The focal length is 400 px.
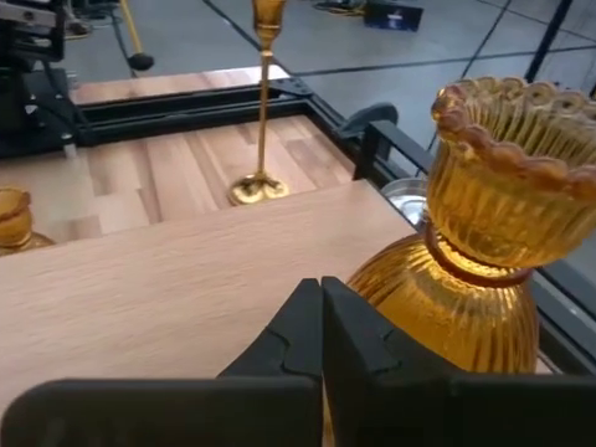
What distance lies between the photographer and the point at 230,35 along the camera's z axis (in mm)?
3380

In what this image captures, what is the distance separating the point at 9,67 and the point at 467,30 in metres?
4.606

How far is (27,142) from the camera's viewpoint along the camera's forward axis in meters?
0.424

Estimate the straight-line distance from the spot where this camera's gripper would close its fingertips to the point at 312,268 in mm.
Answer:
55

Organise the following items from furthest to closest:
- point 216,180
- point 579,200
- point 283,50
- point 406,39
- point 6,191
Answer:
point 406,39
point 283,50
point 216,180
point 6,191
point 579,200

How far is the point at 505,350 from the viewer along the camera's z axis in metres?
0.105

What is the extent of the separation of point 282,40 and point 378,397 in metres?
3.683

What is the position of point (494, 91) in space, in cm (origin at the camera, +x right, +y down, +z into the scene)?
(4.7, -3.2, 9.9)

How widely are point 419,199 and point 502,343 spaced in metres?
0.218

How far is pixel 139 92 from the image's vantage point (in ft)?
1.895

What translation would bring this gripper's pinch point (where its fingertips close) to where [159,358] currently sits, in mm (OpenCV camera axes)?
(-50, 24, 18)

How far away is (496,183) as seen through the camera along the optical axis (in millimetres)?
85

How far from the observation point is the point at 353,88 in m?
2.804

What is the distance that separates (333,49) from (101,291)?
11.614 feet

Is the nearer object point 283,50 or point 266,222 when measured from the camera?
point 266,222

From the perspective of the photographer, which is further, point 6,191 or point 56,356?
point 6,191

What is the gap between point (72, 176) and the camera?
422 millimetres

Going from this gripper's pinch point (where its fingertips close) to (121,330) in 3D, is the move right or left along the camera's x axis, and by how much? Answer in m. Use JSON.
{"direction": "left", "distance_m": 0.065}

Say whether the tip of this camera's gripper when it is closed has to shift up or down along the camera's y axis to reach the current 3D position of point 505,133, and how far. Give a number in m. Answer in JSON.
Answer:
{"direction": "up", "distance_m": 0.040}

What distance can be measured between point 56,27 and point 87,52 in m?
3.088

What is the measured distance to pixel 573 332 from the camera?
316 mm

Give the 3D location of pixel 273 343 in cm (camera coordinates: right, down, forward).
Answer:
(-0.4, 2.0, 6.8)

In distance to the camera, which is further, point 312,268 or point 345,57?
point 345,57

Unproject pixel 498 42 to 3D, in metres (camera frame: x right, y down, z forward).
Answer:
(1.894, -1.711, 3.878)

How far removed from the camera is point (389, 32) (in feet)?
12.583

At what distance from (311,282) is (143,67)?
42.43 inches

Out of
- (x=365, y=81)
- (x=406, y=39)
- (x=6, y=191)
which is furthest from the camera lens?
(x=406, y=39)
